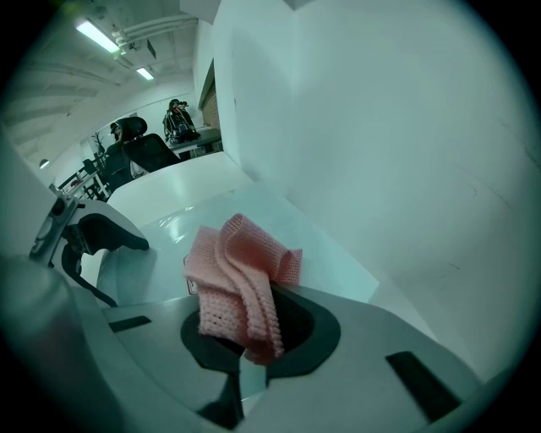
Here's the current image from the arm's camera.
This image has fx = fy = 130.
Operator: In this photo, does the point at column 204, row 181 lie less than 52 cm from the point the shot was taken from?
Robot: Yes
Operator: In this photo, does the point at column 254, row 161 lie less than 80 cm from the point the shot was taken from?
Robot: Yes
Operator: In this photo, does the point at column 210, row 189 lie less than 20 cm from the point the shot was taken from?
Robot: No
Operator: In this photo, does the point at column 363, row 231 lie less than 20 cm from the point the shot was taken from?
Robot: Yes
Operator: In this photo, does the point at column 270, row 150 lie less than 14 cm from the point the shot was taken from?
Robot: No
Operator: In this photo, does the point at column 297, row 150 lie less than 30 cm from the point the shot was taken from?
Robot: Yes
